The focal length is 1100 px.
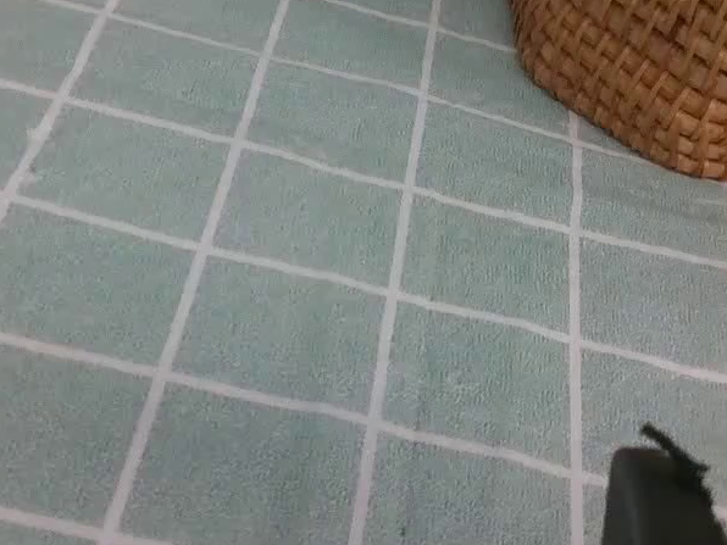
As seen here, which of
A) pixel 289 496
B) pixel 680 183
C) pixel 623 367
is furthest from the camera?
pixel 680 183

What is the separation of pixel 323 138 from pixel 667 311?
0.340ft

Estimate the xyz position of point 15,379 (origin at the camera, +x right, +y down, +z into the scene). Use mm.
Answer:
(-73, 22, 230)

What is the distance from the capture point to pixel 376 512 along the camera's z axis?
0.746ft

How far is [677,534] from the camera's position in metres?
0.09

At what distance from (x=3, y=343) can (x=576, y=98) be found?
188mm

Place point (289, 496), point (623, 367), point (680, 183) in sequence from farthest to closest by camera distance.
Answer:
point (680, 183)
point (623, 367)
point (289, 496)

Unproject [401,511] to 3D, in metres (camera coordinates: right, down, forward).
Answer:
(0.008, 0.049, 0.229)

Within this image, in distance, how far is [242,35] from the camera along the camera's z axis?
330mm

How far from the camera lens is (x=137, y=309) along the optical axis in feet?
0.82

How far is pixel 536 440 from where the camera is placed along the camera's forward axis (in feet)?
0.82

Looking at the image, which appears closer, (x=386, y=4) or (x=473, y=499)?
(x=473, y=499)

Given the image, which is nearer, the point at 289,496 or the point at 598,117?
the point at 289,496

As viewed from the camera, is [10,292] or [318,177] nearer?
[10,292]

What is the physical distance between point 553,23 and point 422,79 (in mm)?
43

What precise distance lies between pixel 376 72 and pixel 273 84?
1.35 inches

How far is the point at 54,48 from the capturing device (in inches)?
12.06

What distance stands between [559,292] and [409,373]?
0.174 feet

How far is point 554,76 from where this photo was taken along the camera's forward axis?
1.113 feet

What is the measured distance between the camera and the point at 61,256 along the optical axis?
25.6 cm

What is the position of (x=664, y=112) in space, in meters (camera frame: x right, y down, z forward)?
(0.087, -0.046, 0.319)

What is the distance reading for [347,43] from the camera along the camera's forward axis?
13.34 inches

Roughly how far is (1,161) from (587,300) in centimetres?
15.2
